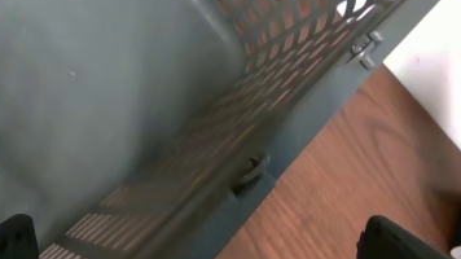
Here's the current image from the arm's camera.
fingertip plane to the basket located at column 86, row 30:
36 cm.
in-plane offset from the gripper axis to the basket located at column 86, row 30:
Left by 12 cm; down by 7 cm.
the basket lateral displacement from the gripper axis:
Left by 12 cm.
